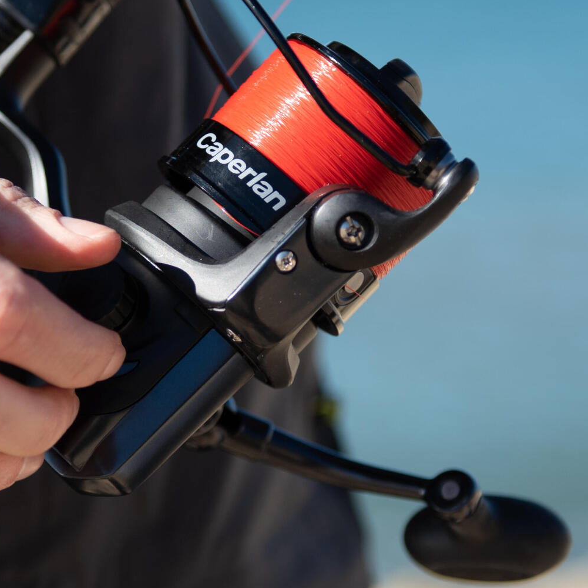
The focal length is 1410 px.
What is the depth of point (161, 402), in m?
0.32
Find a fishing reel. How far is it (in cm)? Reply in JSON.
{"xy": [281, 286], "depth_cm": 32.1}
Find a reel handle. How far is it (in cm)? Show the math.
Position in the image: (438, 525)
Edge pixels: (210, 423), (561, 560)
Size in pixels = sqrt((561 - 210)^2 + (560 - 423)^2) = 377 px
True size ≈ 10.7 cm
Depth = focal length * true size / size in pixels = 1410 * 10.7 / 377 = 40.0 cm
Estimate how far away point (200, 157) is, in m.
0.35
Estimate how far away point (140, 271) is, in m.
0.33
